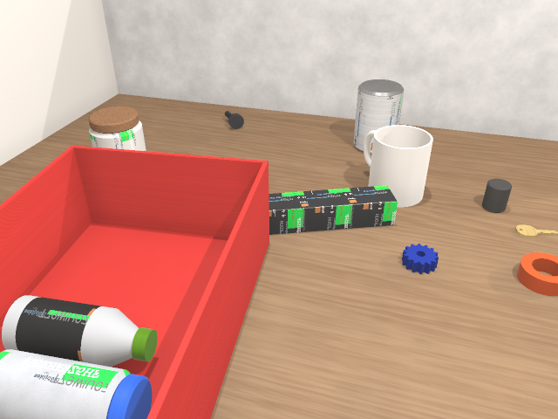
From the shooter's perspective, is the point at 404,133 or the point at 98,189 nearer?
the point at 98,189

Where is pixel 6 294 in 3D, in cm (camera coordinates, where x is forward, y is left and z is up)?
(53.2, 29.7, -9.3)

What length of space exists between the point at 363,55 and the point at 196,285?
1.871 feet

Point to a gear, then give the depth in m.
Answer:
(419, 258), 0.611 m

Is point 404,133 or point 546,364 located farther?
point 404,133

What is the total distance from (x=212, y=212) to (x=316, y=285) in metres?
0.164

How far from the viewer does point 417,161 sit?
2.288 feet

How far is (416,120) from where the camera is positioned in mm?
970

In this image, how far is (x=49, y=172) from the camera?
587 mm

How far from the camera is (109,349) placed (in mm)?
454

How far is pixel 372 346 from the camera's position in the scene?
1.691 ft

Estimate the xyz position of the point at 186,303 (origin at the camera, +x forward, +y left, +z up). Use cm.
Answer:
(56.1, 10.5, -10.6)

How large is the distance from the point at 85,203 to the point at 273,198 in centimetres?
25.7

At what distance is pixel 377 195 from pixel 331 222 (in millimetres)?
73

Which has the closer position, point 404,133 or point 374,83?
point 404,133

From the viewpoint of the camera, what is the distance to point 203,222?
2.162 feet

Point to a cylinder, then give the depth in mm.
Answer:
[496, 195], 706 mm

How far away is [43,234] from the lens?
1.925ft

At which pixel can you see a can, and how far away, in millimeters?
[377,108], 828 millimeters

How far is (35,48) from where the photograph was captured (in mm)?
883

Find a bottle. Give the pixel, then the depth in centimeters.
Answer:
(76, 332), 45.4 centimeters
